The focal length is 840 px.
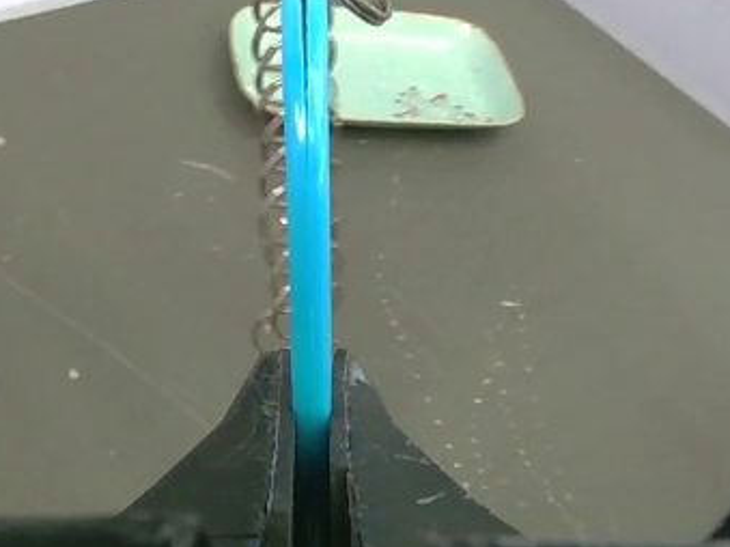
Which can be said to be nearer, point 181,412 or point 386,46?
point 181,412

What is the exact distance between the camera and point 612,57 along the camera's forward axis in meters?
0.777

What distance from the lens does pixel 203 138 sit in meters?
0.583

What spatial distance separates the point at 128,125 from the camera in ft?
1.880

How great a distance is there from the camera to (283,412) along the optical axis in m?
0.111

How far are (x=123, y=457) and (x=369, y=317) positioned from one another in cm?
17.1

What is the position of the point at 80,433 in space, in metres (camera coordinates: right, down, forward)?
(-0.146, 0.082, 0.423)

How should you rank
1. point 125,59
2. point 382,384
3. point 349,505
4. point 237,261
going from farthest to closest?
1. point 125,59
2. point 237,261
3. point 382,384
4. point 349,505

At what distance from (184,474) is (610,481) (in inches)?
17.14

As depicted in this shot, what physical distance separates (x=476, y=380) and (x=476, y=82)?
275mm

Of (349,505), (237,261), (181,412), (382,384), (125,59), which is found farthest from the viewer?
(125,59)

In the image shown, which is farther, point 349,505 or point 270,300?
point 270,300

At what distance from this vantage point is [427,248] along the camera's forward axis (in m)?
0.565

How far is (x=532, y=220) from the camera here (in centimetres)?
60.9

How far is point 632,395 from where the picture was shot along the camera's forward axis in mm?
528

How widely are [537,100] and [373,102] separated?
152mm

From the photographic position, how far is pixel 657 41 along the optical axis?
830 mm

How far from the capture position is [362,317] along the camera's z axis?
1.690ft

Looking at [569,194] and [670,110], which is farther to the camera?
[670,110]

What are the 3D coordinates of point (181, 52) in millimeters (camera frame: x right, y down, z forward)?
(-141, -170, 638)

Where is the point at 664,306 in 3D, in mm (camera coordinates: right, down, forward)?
(202, 23, 584)

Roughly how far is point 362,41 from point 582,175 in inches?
8.00

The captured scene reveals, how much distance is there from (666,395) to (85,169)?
39.7cm
